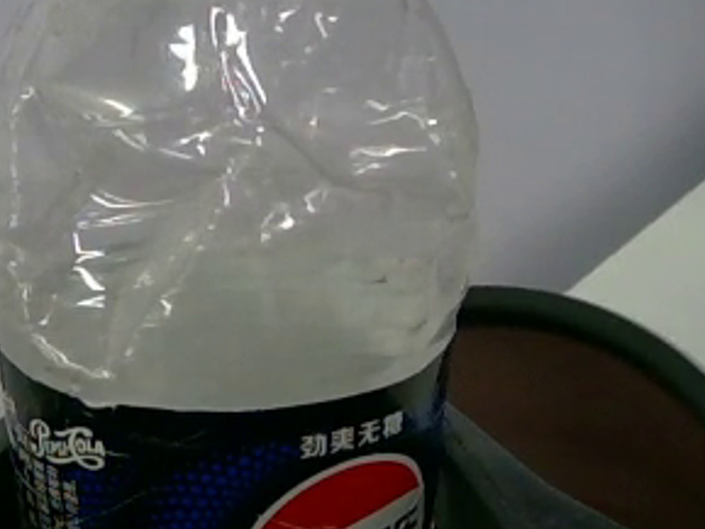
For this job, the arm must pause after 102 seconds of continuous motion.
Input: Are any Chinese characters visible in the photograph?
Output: Yes, Chinese characters are visible on the label.
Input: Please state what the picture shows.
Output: The picture shows a close view of a dented, clear plastic bottle with a dark blue Pepsi label, in front of a round, dark-rimmed object.
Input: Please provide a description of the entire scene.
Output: A crumpled, transparent plastic bottle bearing a dark Pepsi label occupies the left and centre of the view, with its top outside the frame. Behind it on the right is a round object with a dark rim and a brown area inside it. A plain grey background and a pale surface are visible at the upper right.
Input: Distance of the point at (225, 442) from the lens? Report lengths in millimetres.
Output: around 96 millimetres
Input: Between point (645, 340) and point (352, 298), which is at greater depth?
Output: point (645, 340)
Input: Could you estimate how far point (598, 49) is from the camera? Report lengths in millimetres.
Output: around 522 millimetres
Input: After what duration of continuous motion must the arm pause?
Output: The arm must pause after 102 seconds of continuous motion.
